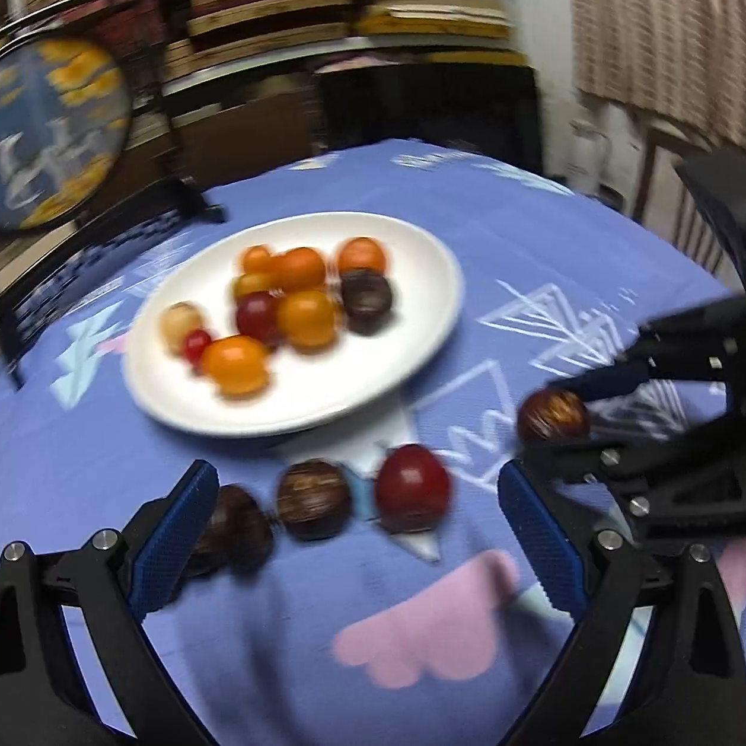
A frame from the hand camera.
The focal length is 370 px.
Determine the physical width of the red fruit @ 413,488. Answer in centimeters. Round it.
Approximately 3 cm
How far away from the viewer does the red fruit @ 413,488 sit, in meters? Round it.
Approximately 0.14 m
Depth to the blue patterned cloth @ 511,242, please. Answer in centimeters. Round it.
Approximately 32 cm
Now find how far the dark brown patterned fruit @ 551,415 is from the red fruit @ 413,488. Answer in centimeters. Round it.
Approximately 7 cm
